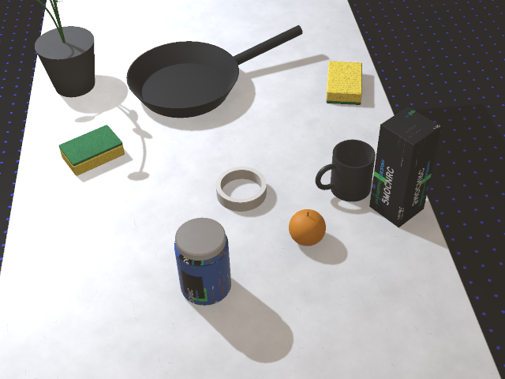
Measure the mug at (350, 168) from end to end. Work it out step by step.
True size: about 11.2 cm
Opposite edges: (336, 197), (364, 142)
Size in pixels = sqrt((364 - 336)^2 + (197 - 142)^2) = 62 px
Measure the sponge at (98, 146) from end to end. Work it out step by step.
True size: about 11.0 cm
Opposite edges: (65, 161), (117, 138)
Size in pixels = sqrt((117 - 65)^2 + (161 - 138)^2) = 57 px
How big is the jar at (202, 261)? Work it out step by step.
True size: about 14.4 cm
Opposite edges: (199, 218), (205, 305)
Size in pixels = sqrt((205 - 199)^2 + (305 - 218)^2) = 87 px
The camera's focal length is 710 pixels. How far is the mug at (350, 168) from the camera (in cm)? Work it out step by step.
Distance from the camera = focal length * true size / size in pixels = 710 * 11.2 / 62 = 128.3 cm
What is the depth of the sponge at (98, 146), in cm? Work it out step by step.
Distance from the camera = focal length * true size / size in pixels = 710 * 11.0 / 57 = 137.0 cm
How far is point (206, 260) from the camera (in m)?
1.061
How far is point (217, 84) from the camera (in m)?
1.545
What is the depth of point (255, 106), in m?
1.497
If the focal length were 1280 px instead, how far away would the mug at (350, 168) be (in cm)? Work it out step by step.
Distance from the camera = focal length * true size / size in pixels = 1280 * 11.2 / 62 = 231.2 cm
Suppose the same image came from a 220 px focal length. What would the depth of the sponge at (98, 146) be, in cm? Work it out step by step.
Distance from the camera = focal length * true size / size in pixels = 220 * 11.0 / 57 = 42.5 cm
